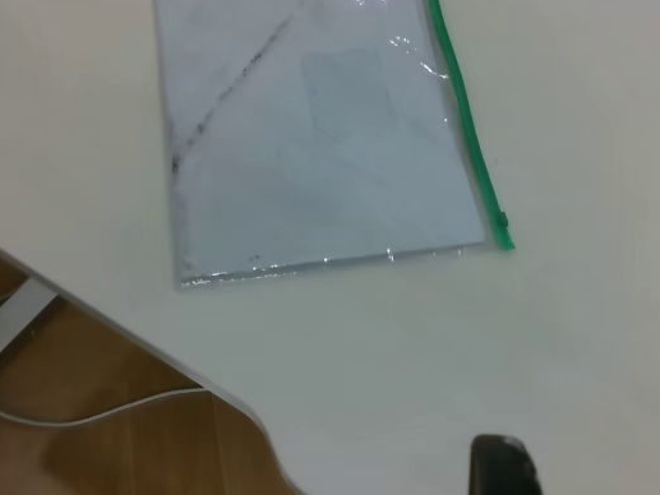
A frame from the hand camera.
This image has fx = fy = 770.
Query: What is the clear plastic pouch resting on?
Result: A white tabletop.
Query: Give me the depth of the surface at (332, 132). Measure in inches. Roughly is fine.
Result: 24 in.
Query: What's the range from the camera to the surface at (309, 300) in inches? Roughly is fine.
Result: 21 in.
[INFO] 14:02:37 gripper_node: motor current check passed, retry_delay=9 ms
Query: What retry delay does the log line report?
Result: 9 ms
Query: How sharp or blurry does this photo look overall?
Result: It is somewhat soft and slightly blurry, though the main shapes are still clear.
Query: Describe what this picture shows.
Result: A clear plastic pouch with a green zip edge lies on a white table, with a brown wood-look floor and a pale cable visible below and a dark object at the bottom edge.
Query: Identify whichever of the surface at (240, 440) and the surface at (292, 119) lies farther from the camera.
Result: The surface at (240, 440).
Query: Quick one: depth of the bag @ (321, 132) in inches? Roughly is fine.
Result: 24 in.
